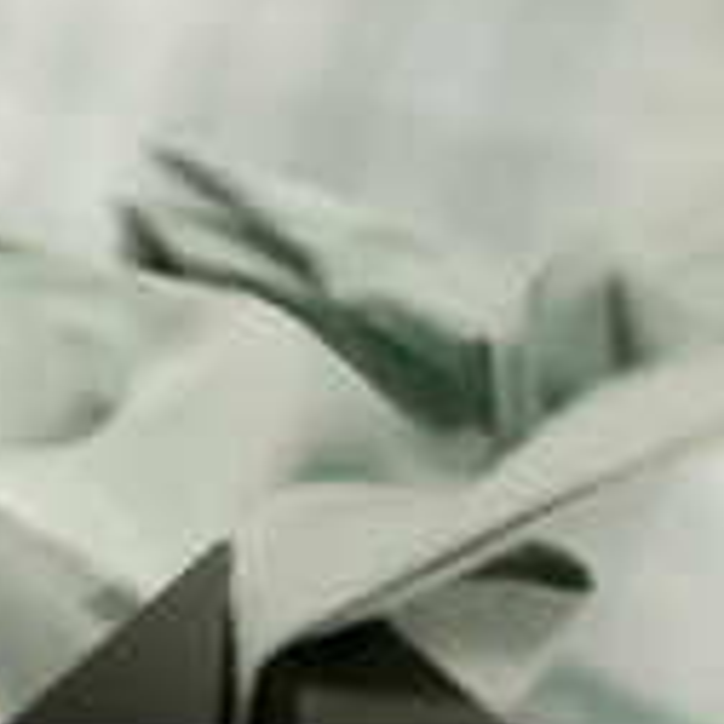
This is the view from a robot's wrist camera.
A string stretched from the point at [709, 479] to the point at [571, 158] would measure 0.118 m.
A string stretched from the point at [565, 43] to the point at [462, 129] would measure 0.048 m.
A string stretched from the point at [502, 48] to the point at [646, 347] would measure 0.120 m.
Measured from the camera, the point at [359, 123] is 0.507 m away.
Along the camera's viewing axis, the point at [646, 347] is 0.441 m out.
